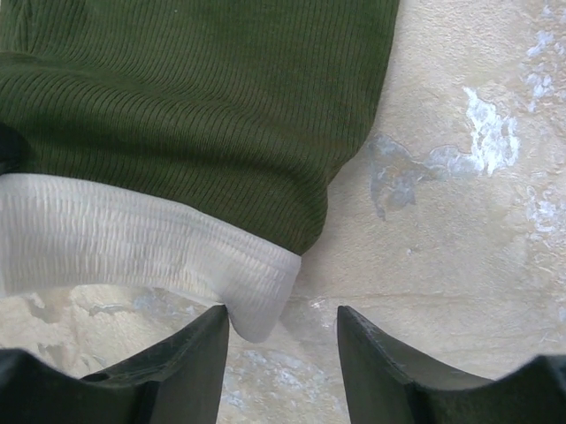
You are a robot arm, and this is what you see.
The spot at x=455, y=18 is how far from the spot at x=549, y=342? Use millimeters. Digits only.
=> 133
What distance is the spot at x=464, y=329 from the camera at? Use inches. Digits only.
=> 6.3
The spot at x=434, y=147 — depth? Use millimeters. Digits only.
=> 148
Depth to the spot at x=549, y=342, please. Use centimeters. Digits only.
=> 15.4
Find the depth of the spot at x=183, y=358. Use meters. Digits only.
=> 0.085
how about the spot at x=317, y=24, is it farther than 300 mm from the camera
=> no
